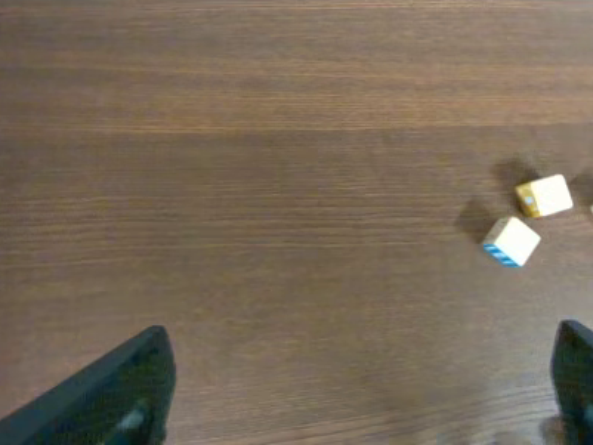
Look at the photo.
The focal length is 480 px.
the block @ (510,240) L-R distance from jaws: Right by 121 mm.
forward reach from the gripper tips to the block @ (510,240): 267 mm.
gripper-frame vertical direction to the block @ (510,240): Down.
